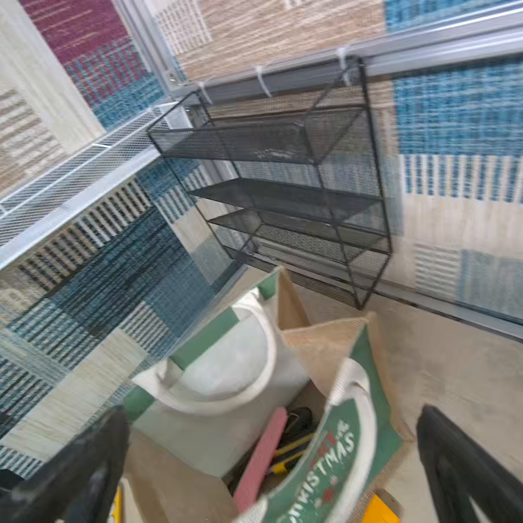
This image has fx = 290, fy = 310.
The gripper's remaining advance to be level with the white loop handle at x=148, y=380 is 16.1 centimetres.
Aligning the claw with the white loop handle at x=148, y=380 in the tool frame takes 13.3 centimetres to the left and 15.7 centimetres down.
